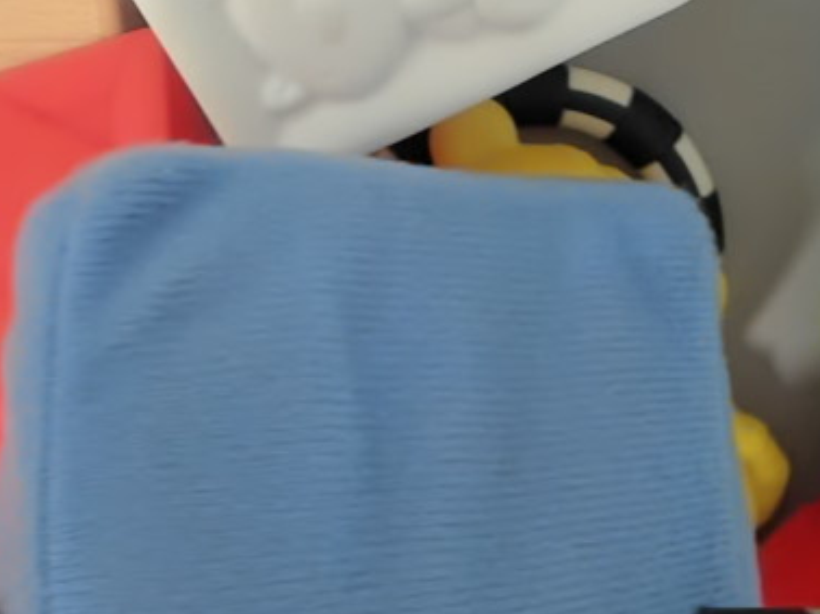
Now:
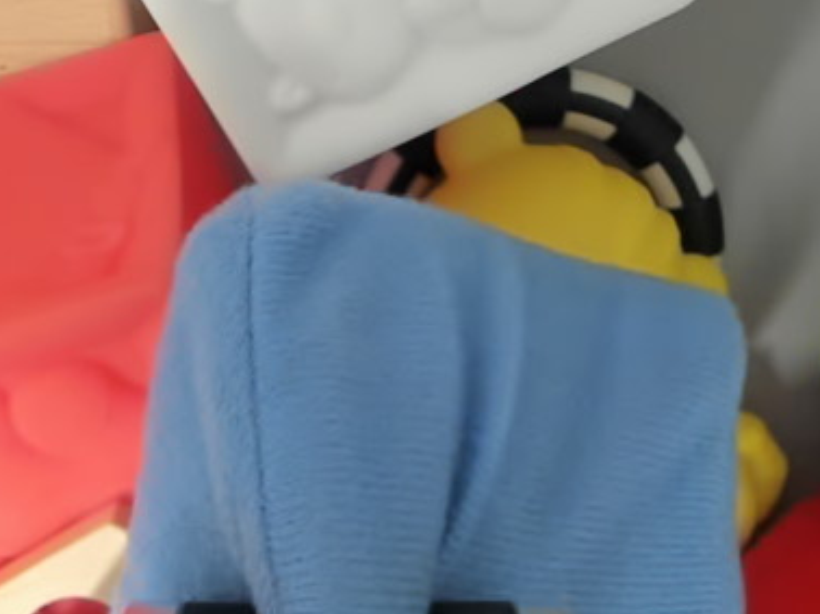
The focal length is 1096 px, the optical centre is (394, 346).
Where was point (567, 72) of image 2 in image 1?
[564, 70]
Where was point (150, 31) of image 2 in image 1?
[140, 28]
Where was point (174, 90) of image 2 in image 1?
[164, 87]
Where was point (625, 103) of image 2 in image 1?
[624, 101]
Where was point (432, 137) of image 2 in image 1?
[426, 136]
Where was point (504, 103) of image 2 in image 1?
[499, 101]
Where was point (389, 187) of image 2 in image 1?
hidden
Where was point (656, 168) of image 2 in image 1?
[654, 166]
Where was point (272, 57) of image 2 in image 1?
[263, 54]
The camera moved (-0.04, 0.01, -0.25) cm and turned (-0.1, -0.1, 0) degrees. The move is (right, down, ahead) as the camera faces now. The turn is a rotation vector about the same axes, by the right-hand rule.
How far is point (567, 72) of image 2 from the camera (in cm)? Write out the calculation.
In image 1: (564, 70)
Lens distortion: small
Corrected for the turn = (564, 70) rotated by (0.1, 0.1, 0) degrees = (566, 68)
Parallax in y = 68 - 72 = -4 px, too small to triangulate
Estimated depth ≈ 16.9 cm
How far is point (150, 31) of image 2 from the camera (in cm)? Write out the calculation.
In image 1: (140, 28)
Lens distortion: small
Corrected for the turn = (140, 28) rotated by (0.1, 0.1, 0) degrees = (142, 26)
Parallax in x = 142 - 150 = -8 px, too small to triangulate
Estimated depth ≈ 15.8 cm
